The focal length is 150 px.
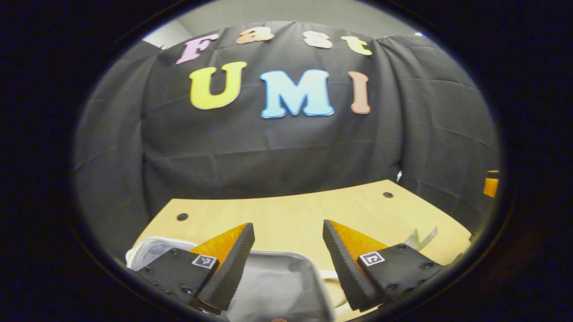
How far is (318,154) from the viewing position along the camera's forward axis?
31.70 inches

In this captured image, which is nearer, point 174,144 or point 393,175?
point 174,144

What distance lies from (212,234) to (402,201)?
0.83 meters

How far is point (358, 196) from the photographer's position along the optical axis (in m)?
0.61

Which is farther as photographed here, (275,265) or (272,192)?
(272,192)

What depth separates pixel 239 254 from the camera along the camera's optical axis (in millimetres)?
82

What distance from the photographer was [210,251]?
7.3 cm

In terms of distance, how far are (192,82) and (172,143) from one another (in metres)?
0.46

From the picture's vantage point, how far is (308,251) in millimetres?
319

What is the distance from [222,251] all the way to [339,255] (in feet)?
0.28

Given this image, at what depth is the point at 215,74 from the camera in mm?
623

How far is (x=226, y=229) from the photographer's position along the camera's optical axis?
397 millimetres

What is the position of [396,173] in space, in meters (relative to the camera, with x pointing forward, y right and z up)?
(0.908, 0.905, -0.105)

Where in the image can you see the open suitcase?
(277, 286)

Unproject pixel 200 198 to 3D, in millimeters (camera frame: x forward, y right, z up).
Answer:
(770, -553, -263)

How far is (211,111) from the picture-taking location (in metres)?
0.68

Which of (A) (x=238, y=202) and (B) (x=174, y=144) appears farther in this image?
(B) (x=174, y=144)

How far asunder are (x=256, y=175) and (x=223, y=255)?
2.379 feet
